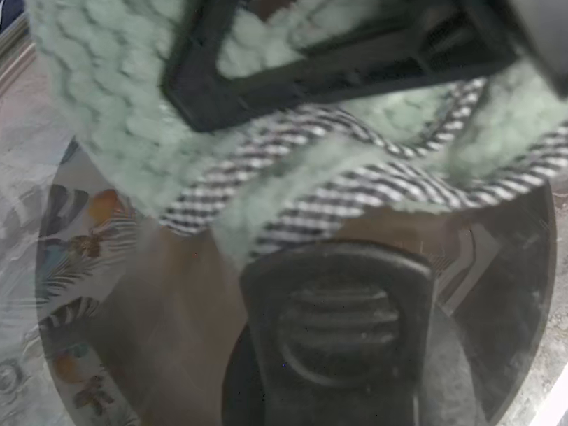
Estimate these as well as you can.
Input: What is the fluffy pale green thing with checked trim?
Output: It is a soft, textured cloth.
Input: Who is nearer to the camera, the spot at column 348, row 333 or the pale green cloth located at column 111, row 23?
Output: The spot at column 348, row 333, I think.
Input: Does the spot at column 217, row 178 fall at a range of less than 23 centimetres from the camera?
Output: yes
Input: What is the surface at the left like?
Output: Pale, with orange and leafy prints
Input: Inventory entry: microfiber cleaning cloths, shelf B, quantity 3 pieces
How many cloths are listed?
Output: The entry lists 3 pieces.
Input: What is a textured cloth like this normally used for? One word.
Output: Cleaning
